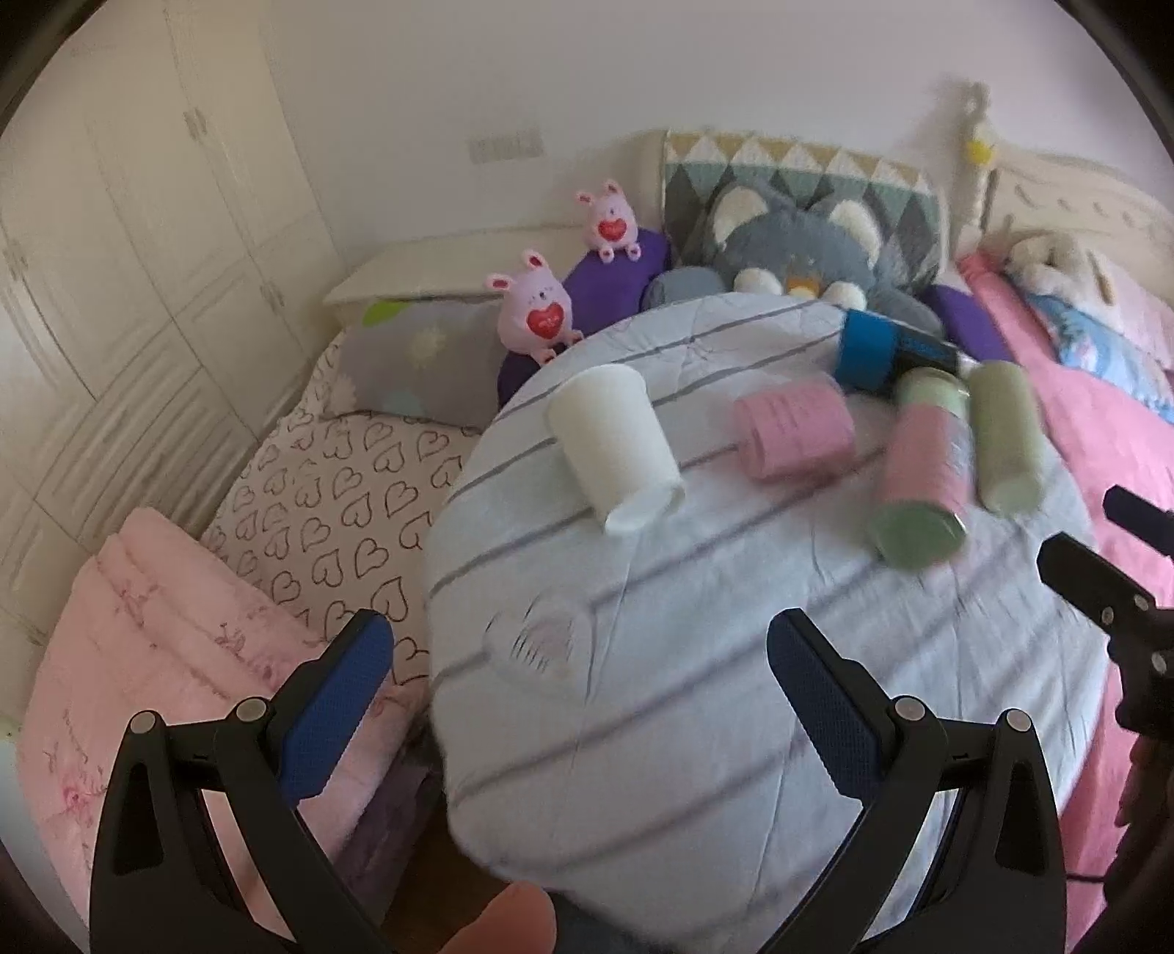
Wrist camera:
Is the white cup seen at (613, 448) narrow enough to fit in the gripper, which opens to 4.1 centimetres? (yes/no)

no

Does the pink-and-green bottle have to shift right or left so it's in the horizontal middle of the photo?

left

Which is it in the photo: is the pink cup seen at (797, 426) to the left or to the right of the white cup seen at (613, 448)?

right

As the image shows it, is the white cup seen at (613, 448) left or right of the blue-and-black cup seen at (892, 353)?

left

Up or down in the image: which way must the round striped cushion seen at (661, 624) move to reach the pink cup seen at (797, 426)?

up

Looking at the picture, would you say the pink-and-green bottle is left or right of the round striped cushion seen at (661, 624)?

right

